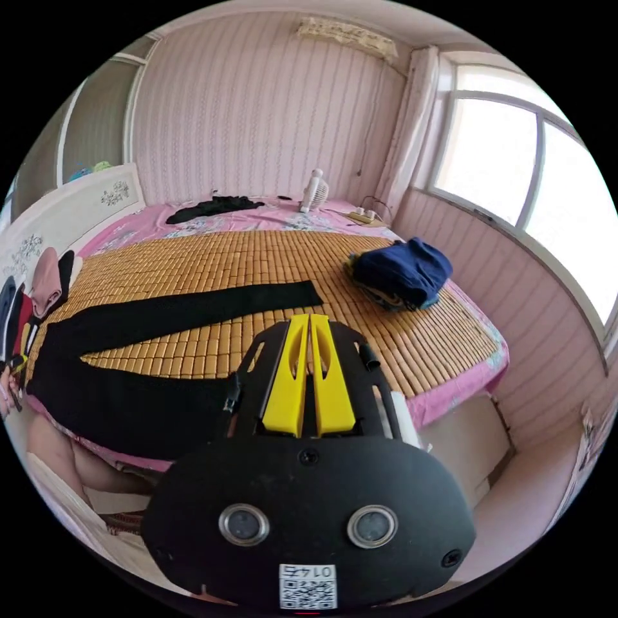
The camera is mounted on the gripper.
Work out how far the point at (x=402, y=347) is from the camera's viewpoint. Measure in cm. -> 50.8 centimetres
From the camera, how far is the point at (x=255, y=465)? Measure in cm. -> 4.1 centimetres
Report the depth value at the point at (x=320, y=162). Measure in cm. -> 178.9 centimetres
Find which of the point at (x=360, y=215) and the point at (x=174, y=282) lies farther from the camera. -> the point at (x=360, y=215)
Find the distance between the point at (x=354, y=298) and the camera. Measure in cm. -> 65.0 centimetres
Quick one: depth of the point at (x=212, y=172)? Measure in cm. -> 160.7 centimetres
